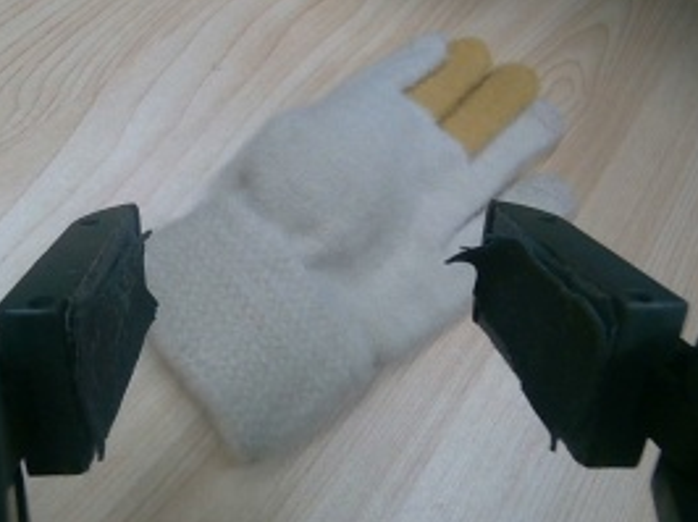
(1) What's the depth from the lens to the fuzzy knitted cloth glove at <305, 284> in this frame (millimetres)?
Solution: 178
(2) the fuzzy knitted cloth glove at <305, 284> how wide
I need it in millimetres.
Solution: 91
